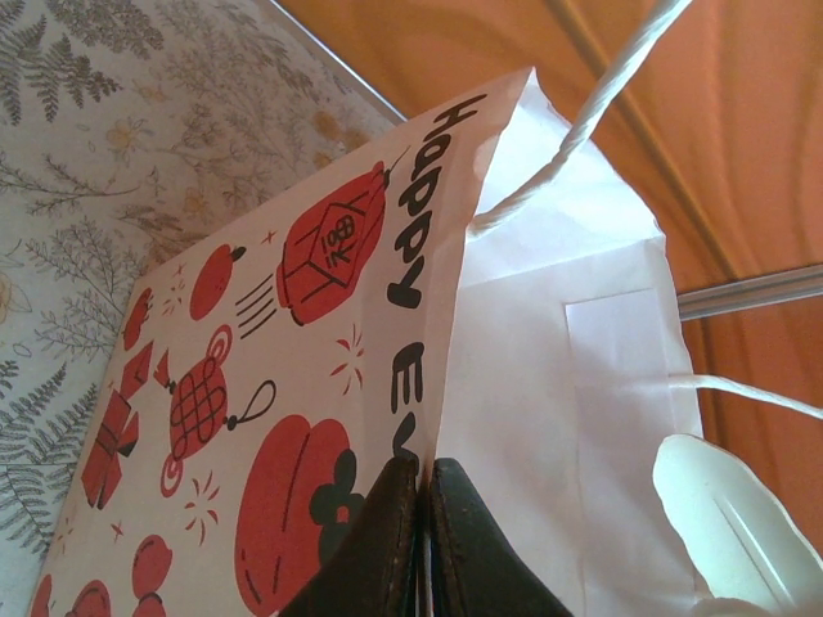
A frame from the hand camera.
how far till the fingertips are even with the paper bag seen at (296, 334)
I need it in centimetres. The gripper's remaining advance to be level with the paper bag seen at (296, 334) is 5.8 centimeters.
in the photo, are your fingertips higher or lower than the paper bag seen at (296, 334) In the photo, the fingertips appear lower than the paper bag seen at (296, 334).
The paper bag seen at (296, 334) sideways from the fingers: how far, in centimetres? Taken left-right from the claw, the paper bag seen at (296, 334) is located 3.7 centimeters left.
